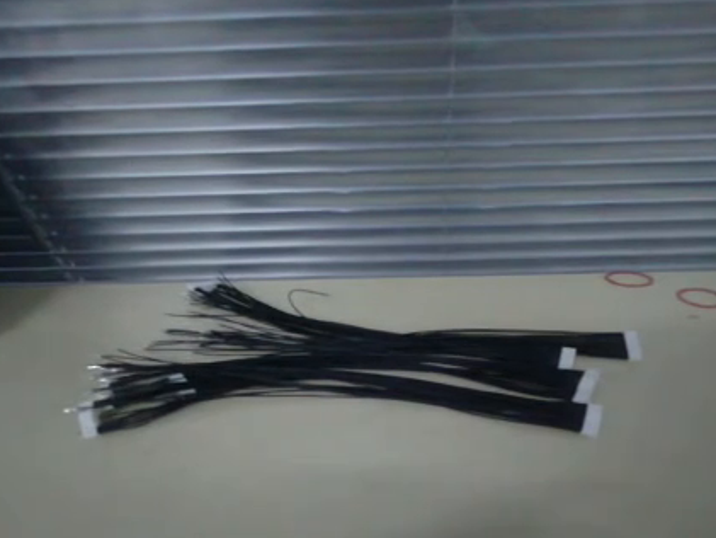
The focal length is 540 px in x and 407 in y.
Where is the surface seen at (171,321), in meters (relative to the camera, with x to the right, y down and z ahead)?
(-0.147, 0.056, 0.425)

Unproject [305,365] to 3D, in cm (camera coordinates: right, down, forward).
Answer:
(-3.6, 8.8, 35.7)

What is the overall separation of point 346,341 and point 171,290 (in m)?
0.177

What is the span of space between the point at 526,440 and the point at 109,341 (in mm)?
311

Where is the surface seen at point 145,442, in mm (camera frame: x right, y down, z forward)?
(-121, 130, 289)

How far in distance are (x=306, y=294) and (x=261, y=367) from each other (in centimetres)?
11.5

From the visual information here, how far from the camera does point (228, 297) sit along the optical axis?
45.4cm

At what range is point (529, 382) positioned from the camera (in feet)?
1.065

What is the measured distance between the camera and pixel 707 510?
0.746 ft

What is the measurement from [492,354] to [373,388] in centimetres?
8.9

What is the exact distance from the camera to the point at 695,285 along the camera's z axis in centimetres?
46.2

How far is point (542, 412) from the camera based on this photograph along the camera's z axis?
29.6 centimetres

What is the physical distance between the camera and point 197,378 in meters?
0.348

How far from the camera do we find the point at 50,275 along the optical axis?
0.498 meters

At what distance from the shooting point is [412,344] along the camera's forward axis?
0.374m

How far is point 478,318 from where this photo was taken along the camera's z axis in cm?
40.9
